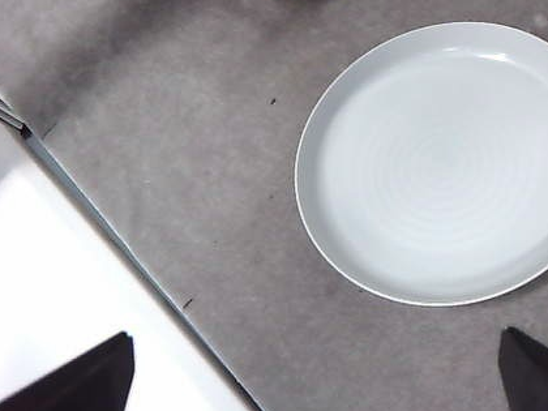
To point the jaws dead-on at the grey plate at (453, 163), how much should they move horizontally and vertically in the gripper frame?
Right 8.4 cm; down 3.5 cm.
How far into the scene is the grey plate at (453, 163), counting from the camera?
36.4 cm.
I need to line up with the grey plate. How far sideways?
Right 8.4 cm.
